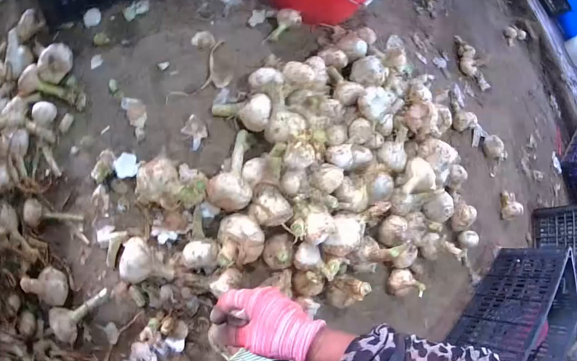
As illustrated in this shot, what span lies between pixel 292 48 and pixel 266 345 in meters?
0.52

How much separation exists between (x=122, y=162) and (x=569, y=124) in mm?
2143

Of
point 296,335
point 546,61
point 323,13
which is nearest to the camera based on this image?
point 296,335

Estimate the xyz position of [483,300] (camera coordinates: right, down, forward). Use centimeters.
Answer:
(48.0, 29.9, 60.9)

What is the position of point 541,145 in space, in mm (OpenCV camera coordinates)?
(1093, -178, 997)

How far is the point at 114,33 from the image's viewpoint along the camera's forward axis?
436 mm

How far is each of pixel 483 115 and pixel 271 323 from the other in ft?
2.89

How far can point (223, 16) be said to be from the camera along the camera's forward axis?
0.52 meters

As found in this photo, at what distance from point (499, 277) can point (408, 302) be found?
31.0 centimetres

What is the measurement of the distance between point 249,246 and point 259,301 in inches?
4.90

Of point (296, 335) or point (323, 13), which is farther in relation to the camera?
point (323, 13)

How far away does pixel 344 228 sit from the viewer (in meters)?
0.44

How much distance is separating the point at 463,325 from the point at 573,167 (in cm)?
115.6

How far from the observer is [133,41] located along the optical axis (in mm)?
447

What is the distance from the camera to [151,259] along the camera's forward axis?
0.39m

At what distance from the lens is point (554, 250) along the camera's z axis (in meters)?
0.58

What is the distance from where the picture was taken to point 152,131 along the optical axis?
1.450 ft

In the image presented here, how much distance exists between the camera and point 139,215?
42.0 centimetres

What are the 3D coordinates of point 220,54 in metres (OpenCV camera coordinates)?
(-0.125, -0.217, 0.495)

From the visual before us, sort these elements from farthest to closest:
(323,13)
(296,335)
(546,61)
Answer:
1. (546,61)
2. (323,13)
3. (296,335)

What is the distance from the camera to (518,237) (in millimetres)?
786
